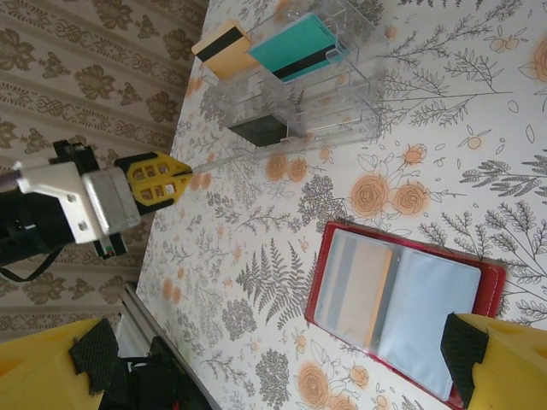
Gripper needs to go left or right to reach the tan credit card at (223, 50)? Left.
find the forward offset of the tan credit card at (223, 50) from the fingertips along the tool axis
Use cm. 34.3 centimeters.
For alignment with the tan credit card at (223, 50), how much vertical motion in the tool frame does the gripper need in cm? Up: 7.1 centimeters.
